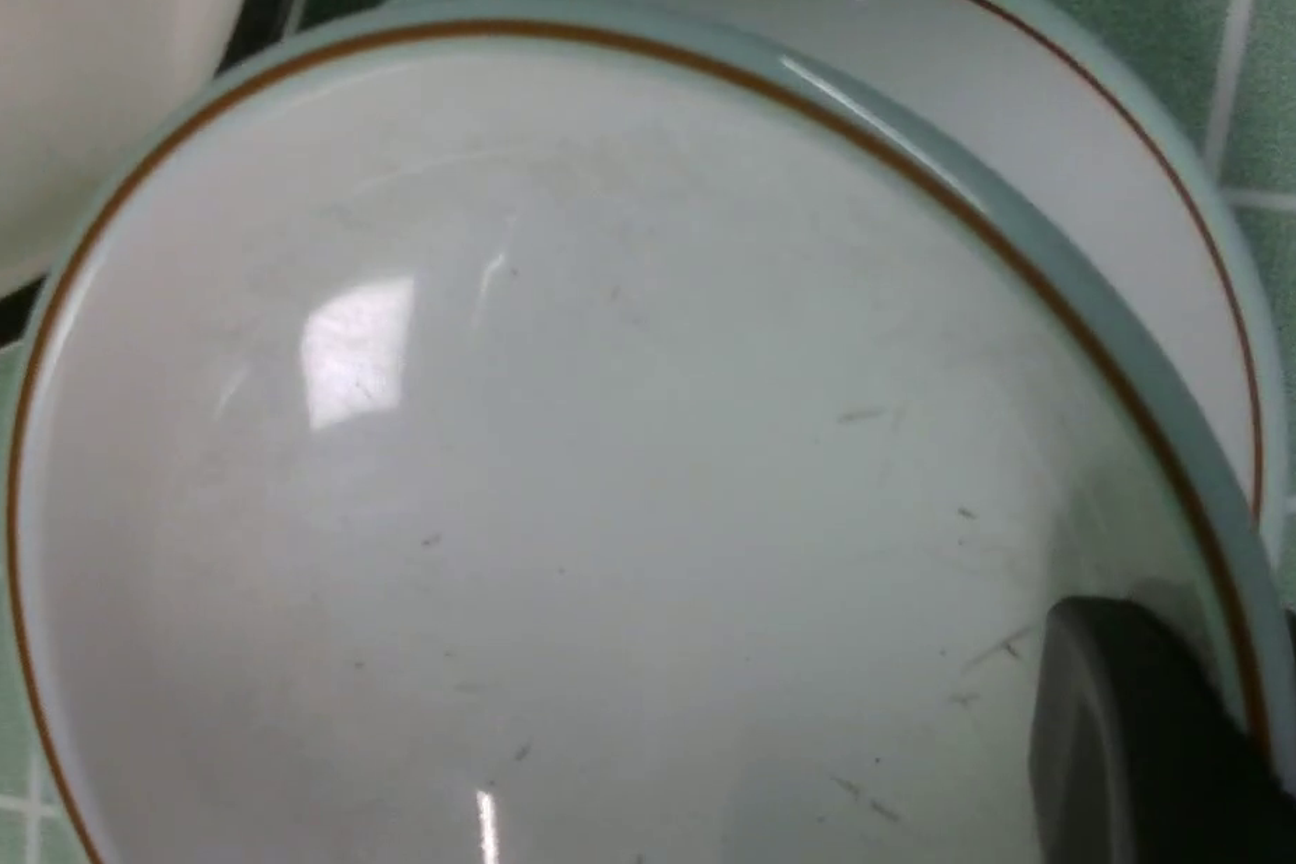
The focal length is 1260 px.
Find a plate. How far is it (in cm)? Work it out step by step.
Location: (594, 438)
Opposite edges: (14, 434), (1211, 432)
Span in pixels = sqrt((1211 - 14)^2 + (434 - 432)^2) = 1197 px
True span ≈ 11.2 cm
Depth = focal length * true span / span in pixels = 1260 * 11.2 / 1197 = 11.8 cm
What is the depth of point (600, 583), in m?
0.125
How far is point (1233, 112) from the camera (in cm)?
20.1
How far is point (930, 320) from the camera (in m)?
0.103
